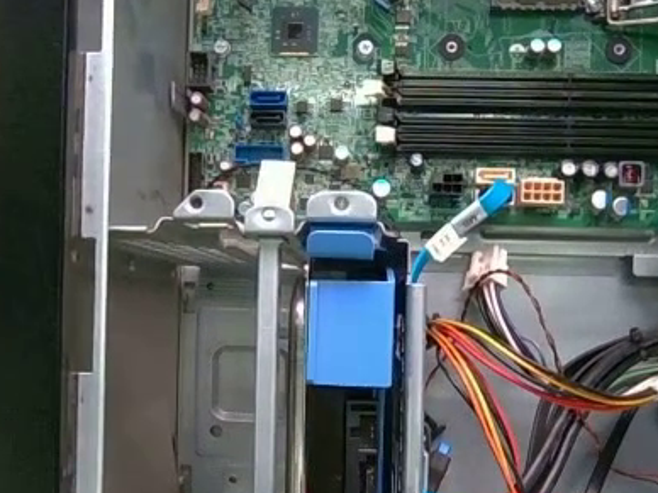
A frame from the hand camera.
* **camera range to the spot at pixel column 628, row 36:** 12.2 in
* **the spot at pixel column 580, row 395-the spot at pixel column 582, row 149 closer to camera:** the spot at pixel column 580, row 395
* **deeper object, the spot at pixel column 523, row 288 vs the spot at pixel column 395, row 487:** the spot at pixel column 523, row 288
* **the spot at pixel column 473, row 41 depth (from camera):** 12.3 in
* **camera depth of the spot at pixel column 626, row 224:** 11.9 in
